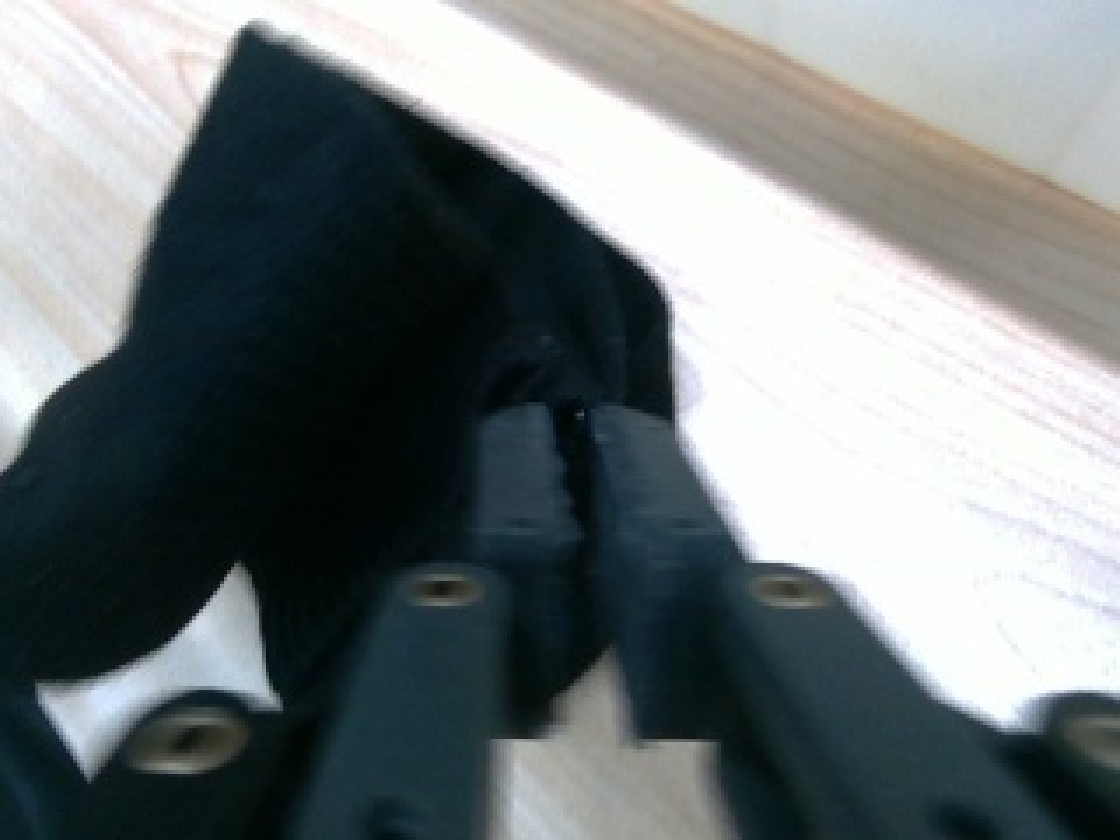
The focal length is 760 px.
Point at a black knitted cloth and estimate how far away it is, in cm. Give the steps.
Location: (383, 295)
Edges: (0, 678), (510, 172)
Span in pixels = sqrt((510 - 0)^2 + (678 - 172)^2) = 718 px
Real span ≈ 8.3 cm
Distance from the camera = focal length * real span / span in pixels = 760 * 8.3 / 718 = 8.8 cm
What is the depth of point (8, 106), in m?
0.223
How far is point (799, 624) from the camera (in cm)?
6.0
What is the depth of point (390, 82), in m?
0.186
